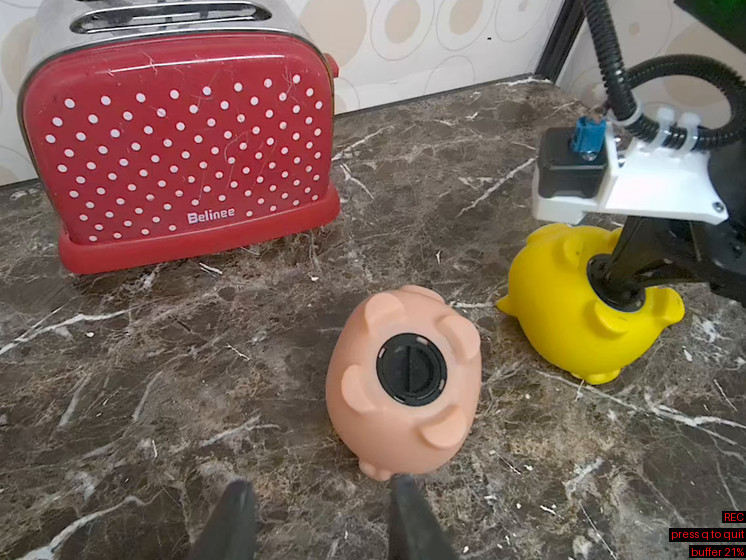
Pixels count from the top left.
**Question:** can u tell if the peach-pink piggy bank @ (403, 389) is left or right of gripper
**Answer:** right

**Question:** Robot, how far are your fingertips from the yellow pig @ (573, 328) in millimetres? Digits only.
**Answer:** 308

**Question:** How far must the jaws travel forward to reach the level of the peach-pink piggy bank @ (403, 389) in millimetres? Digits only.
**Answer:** 145

